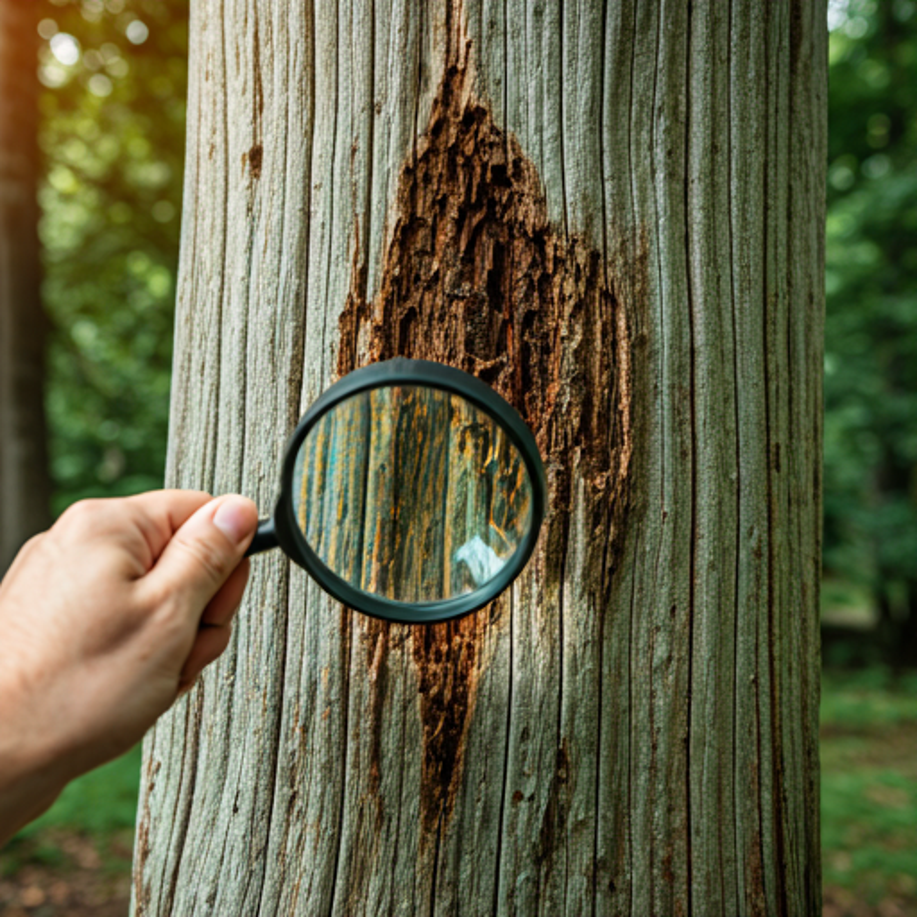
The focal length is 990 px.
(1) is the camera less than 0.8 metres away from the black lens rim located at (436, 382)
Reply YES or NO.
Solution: YES
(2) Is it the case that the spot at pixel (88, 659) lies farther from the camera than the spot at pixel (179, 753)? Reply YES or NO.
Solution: NO
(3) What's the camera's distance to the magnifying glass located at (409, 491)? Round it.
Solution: 0.36 metres
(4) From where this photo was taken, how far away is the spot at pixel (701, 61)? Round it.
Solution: 0.36 metres
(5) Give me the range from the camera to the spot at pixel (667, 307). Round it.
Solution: 0.36 metres
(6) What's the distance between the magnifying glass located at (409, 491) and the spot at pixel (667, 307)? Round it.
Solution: 0.12 metres
